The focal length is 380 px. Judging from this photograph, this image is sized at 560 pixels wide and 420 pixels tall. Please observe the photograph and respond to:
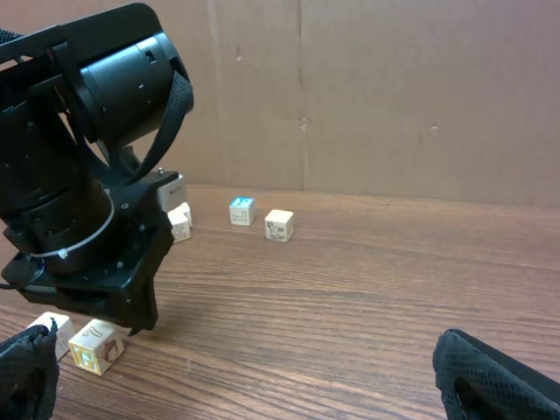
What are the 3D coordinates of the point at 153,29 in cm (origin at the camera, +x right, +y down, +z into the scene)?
(-6.9, -9.8, 20.0)

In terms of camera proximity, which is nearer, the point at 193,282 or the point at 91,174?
the point at 91,174

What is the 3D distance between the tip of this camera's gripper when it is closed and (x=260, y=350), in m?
0.257

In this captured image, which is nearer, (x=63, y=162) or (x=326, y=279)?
(x=63, y=162)

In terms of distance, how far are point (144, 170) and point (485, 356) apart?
0.655ft

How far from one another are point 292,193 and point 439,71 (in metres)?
0.280

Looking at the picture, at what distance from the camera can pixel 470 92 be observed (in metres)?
0.523

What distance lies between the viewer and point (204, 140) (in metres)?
0.671

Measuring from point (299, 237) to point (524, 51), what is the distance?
14.35 inches

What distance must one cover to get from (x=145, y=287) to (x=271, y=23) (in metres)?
0.451

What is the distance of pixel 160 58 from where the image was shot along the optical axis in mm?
198

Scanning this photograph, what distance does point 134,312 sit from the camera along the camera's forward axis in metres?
0.255

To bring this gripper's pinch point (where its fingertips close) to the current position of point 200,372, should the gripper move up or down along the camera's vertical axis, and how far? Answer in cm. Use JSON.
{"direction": "down", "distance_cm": 10.3}

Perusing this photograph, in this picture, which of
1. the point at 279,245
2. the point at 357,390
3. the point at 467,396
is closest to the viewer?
the point at 467,396

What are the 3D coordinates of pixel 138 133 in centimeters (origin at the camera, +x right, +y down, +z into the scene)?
(-8.0, -4.3, 20.8)

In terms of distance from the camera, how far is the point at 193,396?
0.965 ft

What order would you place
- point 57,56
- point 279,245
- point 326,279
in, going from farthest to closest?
point 279,245
point 326,279
point 57,56

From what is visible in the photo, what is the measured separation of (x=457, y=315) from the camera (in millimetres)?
368

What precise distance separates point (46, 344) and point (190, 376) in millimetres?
253

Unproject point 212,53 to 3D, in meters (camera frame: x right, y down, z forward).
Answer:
(-0.108, -0.252, 0.599)

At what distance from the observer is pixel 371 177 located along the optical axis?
611 millimetres

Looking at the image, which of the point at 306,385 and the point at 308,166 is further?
the point at 308,166

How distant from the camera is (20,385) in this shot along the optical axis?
0.075 metres

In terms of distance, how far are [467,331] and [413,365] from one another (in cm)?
6.9

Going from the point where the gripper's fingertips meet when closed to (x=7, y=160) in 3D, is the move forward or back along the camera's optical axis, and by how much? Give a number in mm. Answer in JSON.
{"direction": "forward", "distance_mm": 78}

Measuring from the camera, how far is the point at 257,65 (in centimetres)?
58.8

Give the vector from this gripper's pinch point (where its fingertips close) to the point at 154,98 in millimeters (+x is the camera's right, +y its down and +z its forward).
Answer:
(-61, -95, 106)
